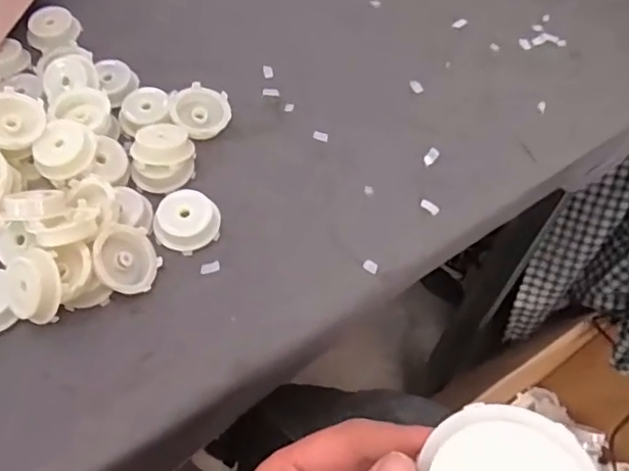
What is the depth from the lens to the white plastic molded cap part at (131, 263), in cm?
45.1
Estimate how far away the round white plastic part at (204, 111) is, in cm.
53.5
